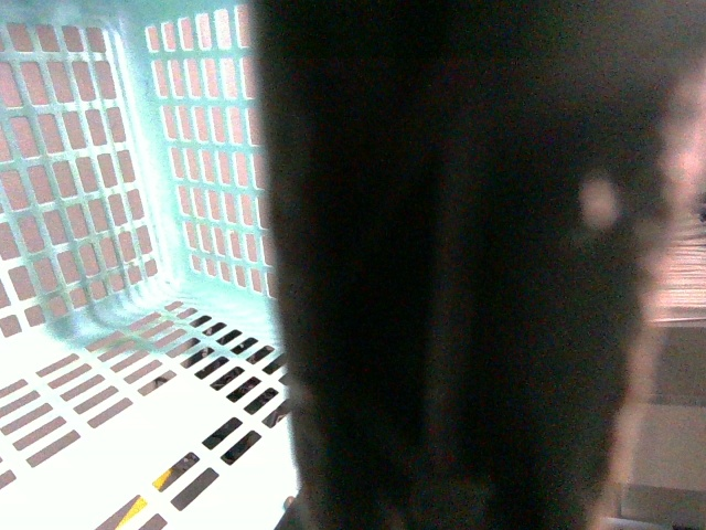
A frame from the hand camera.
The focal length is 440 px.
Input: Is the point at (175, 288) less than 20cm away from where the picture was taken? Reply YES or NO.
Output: NO
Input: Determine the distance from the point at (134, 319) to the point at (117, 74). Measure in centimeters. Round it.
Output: Roughly 17cm
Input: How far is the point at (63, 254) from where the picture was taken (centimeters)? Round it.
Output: Roughly 27cm
